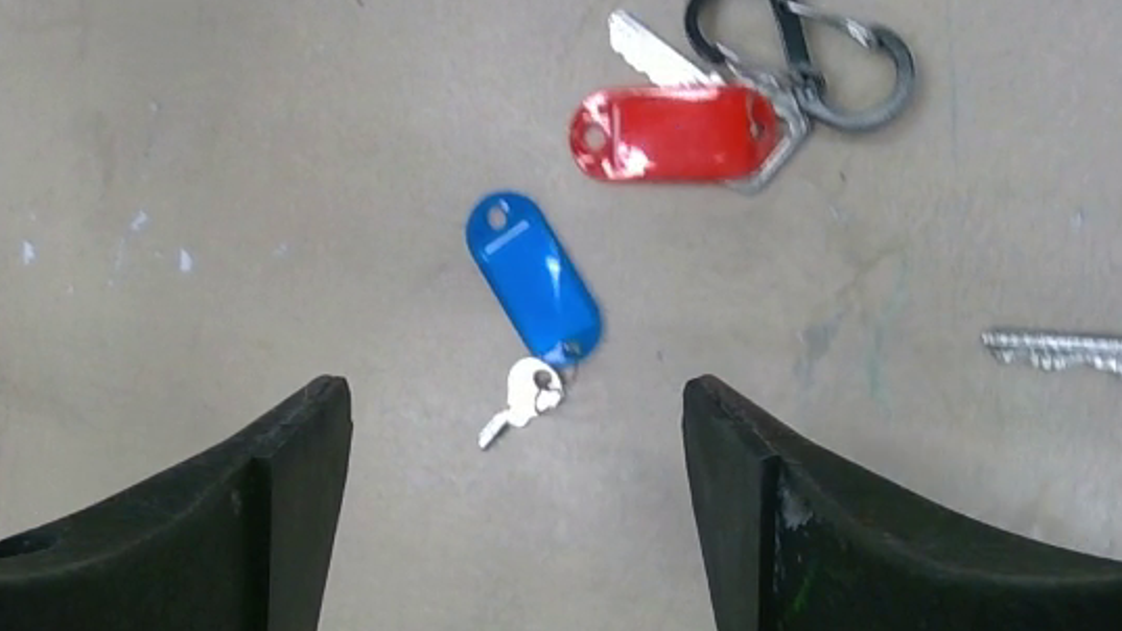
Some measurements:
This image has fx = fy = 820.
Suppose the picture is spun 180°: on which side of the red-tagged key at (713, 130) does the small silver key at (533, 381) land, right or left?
right

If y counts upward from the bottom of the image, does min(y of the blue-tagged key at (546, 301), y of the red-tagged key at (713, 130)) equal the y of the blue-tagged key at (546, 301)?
yes

